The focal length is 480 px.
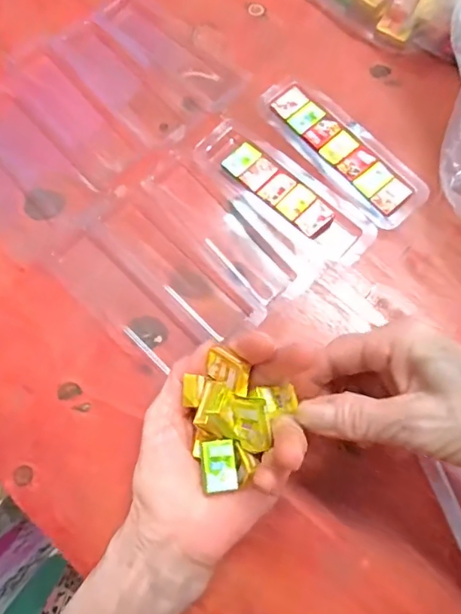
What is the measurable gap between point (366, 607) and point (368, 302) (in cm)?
18.1

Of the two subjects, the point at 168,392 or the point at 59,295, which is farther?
the point at 59,295

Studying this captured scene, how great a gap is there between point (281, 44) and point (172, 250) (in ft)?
0.63

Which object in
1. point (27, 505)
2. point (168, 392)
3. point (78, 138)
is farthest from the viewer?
point (78, 138)

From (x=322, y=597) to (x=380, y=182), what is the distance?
265mm

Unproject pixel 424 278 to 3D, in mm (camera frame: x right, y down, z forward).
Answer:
(131, -20, 324)

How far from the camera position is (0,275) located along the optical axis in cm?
33.5

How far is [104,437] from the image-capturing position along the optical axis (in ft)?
0.98

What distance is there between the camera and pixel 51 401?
309 mm

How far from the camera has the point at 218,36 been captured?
1.271ft

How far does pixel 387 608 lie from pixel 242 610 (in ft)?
0.27

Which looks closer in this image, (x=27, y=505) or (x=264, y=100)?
(x=27, y=505)

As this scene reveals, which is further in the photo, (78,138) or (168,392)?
(78,138)

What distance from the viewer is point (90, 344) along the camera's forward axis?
319 mm

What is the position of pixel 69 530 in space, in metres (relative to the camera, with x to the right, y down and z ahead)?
(-0.095, 0.133, 0.286)

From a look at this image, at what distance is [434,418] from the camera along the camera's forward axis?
0.20 m

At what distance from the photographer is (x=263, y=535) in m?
0.29

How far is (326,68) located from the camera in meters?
0.37

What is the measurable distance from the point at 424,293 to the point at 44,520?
0.916ft

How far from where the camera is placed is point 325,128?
0.35 meters

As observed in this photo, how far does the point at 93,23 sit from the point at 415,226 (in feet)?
0.99

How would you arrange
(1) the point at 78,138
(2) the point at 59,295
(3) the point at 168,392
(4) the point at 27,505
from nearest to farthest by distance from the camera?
1. (3) the point at 168,392
2. (4) the point at 27,505
3. (2) the point at 59,295
4. (1) the point at 78,138

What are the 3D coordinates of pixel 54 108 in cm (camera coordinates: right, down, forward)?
(-13.6, -15.3, 37.2)
